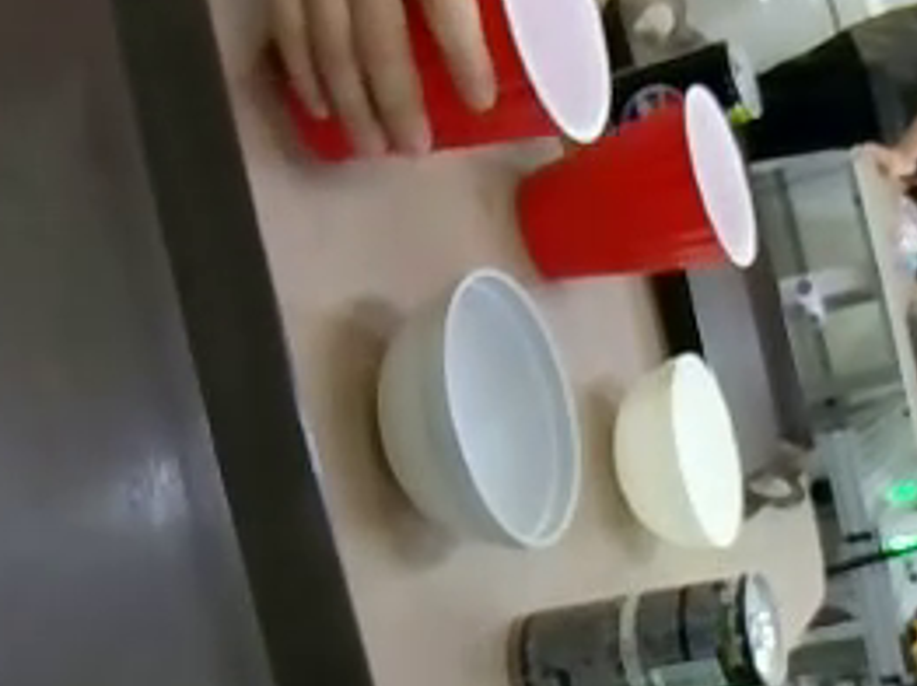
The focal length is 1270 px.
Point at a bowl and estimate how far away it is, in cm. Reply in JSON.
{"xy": [442, 439], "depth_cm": 45.6}
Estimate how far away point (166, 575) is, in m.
0.386
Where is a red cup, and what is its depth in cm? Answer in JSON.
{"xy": [652, 201], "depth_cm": 57.7}
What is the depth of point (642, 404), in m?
0.668
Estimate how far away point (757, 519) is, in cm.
91.8
